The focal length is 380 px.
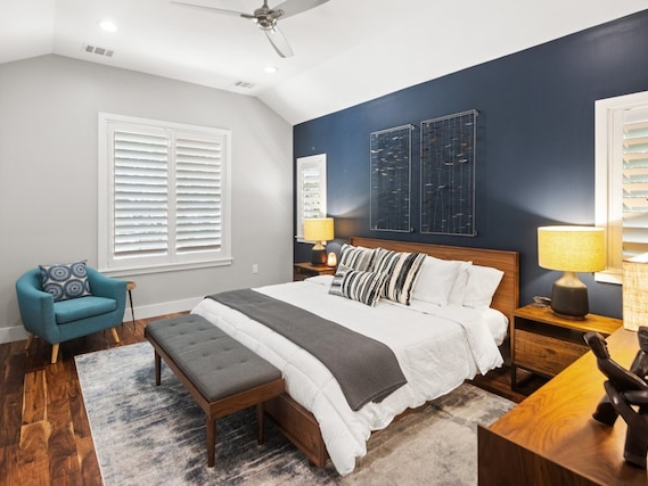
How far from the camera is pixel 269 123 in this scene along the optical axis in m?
5.81

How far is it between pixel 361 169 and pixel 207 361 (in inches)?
129

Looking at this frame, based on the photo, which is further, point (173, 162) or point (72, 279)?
point (173, 162)

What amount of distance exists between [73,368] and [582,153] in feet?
15.0

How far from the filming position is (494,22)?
3136 mm

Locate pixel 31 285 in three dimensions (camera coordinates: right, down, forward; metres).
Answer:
(-2.87, 0.41, 3.70)

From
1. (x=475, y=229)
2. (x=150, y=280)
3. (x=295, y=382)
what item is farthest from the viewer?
(x=150, y=280)

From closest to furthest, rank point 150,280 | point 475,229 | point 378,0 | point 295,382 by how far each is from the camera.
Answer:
point 295,382 < point 378,0 < point 475,229 < point 150,280

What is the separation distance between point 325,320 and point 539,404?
5.66ft

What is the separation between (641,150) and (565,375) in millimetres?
2085

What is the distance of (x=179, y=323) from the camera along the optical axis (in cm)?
302

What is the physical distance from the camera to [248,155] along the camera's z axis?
562 centimetres

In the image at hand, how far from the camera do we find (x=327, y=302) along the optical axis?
3381mm

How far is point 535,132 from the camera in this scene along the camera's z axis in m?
3.22

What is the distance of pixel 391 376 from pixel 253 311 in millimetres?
1277

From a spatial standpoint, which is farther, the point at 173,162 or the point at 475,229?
the point at 173,162

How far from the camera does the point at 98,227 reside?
174 inches

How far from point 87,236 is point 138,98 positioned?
1768 mm

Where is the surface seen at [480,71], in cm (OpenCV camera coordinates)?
(144, -158, 359)

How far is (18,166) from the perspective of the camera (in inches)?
154

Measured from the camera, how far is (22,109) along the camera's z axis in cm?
392

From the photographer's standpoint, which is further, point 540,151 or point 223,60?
point 223,60

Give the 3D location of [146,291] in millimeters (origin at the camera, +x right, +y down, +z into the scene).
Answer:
(-2257, 623, 4826)
